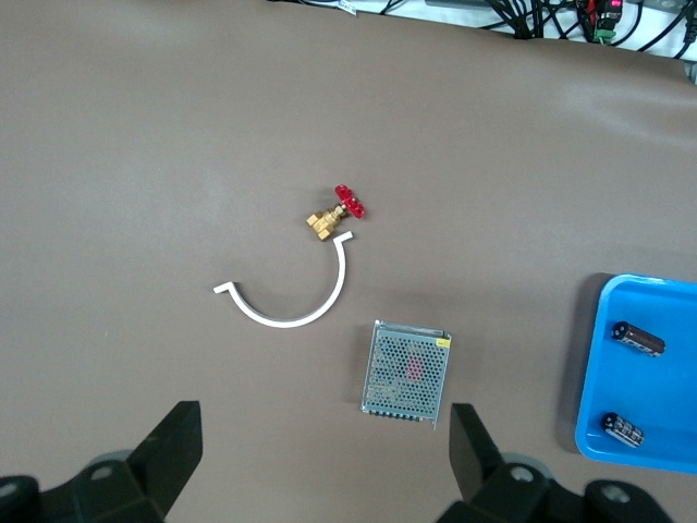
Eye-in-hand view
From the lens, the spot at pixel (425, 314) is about 59.4 centimeters away.
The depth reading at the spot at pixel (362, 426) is 59.8 centimeters.
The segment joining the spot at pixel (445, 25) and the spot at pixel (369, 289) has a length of 37.9 centimeters.
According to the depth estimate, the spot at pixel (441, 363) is 55.8 centimeters from the camera.
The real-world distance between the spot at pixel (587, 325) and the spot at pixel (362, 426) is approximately 35.5 centimeters.
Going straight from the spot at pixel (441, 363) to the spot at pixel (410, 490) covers 20.5 centimeters.
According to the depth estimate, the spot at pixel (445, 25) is 57.8 centimeters from the camera.
